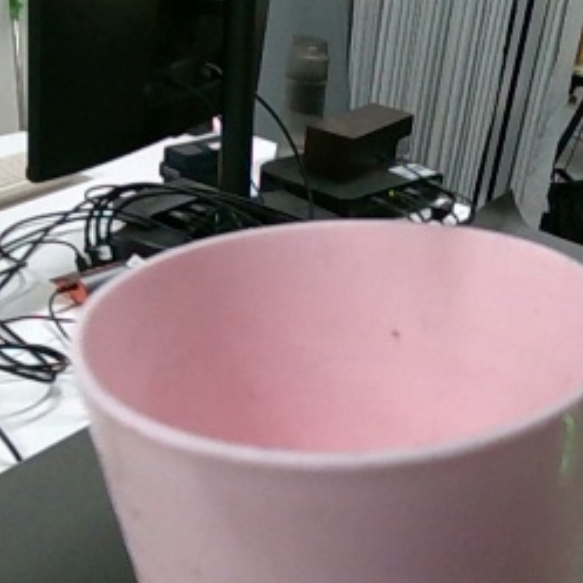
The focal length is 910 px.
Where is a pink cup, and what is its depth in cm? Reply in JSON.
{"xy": [352, 413], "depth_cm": 16.1}
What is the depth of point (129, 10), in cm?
94.4
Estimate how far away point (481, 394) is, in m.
0.15
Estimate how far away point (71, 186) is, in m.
1.30
